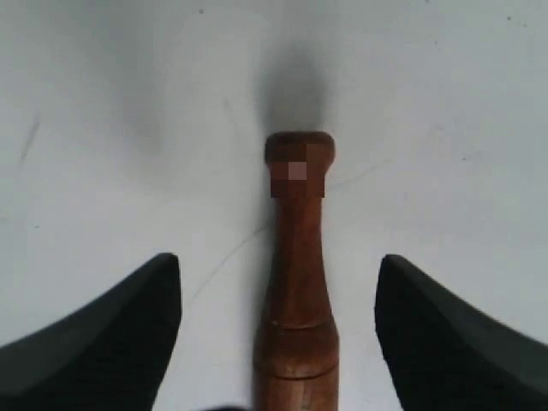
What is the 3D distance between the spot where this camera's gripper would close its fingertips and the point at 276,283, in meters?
0.02

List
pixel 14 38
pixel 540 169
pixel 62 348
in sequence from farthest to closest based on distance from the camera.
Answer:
pixel 540 169 → pixel 14 38 → pixel 62 348

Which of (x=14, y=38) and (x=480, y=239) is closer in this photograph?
(x=14, y=38)

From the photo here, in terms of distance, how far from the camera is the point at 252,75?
0.15 meters

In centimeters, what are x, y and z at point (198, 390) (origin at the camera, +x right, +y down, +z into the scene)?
(-3.0, 8.0, 16.9)

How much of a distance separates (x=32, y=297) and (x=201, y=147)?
84mm

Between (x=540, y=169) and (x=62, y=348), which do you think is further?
(x=540, y=169)

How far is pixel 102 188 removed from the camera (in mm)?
155

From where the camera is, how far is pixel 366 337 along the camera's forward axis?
0.561ft

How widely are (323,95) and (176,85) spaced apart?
0.174ft

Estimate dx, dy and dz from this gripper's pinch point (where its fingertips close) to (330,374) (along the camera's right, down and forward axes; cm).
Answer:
(1.7, 2.8, 2.1)

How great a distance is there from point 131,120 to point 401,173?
0.10 m

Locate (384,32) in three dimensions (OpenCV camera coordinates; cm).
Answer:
(4.0, -5.6, 15.4)

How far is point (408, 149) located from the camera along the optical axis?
0.528 feet

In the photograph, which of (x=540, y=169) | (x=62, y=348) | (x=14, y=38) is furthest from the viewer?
(x=540, y=169)

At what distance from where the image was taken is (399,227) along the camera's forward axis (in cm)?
16.5

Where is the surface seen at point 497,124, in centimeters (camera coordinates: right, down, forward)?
(8.6, -2.4, 16.2)

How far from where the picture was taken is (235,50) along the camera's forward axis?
0.496ft

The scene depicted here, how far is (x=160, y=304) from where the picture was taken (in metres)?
0.10

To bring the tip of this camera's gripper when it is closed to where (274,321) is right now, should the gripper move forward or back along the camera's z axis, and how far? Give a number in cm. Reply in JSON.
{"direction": "forward", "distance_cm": 2.3}

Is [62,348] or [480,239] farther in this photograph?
[480,239]

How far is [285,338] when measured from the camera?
140 millimetres

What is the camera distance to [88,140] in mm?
152

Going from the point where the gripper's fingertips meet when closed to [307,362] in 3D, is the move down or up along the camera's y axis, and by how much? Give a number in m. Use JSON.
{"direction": "down", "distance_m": 0.023}

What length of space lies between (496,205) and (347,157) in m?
0.06

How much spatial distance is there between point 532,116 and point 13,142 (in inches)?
7.52
